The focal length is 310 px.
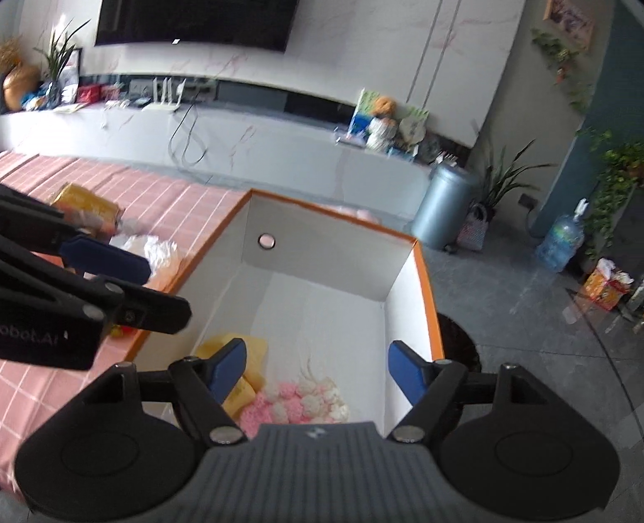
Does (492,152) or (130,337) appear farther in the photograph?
(492,152)

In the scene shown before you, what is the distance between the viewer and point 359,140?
1.59 metres

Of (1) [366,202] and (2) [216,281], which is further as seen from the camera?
(1) [366,202]

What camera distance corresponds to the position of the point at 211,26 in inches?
46.91

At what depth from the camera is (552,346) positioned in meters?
1.14

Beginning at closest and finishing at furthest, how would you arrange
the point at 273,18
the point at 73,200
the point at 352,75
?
1. the point at 73,200
2. the point at 273,18
3. the point at 352,75

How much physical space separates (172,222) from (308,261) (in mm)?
236

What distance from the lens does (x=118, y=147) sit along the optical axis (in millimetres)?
1413

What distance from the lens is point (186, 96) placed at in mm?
1453

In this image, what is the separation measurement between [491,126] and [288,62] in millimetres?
1237

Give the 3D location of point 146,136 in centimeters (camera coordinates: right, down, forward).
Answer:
(-94.7, -68.6, 139.4)

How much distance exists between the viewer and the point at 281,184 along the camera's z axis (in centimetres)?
158.0

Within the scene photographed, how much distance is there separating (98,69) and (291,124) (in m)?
1.39

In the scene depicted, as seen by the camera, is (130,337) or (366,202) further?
(366,202)

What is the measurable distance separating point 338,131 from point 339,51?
0.47 meters

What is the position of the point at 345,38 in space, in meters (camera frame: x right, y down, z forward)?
(0.124, -1.172, 1.325)

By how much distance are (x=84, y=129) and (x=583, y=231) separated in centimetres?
343.1

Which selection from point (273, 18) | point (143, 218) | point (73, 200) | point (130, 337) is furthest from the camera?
point (273, 18)

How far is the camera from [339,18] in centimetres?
125.2

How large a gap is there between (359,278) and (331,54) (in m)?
1.49

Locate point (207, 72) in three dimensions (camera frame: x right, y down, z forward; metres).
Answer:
(-0.639, -1.071, 1.429)

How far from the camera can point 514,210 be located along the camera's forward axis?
1.90 metres

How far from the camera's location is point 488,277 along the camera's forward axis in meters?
1.47
